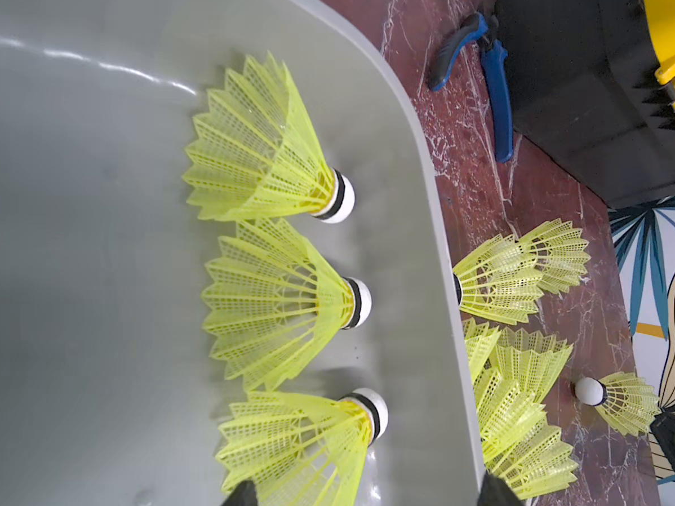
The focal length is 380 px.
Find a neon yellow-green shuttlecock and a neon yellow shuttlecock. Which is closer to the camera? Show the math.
Neon yellow-green shuttlecock: at (496, 275), depth ≈ 25.8 cm
Neon yellow shuttlecock: at (260, 172), depth ≈ 15.3 cm
Compare the depths: 15.3 < 25.8
Closer: neon yellow shuttlecock
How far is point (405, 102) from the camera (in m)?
0.186
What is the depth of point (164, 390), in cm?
15.0
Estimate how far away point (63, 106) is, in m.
0.142
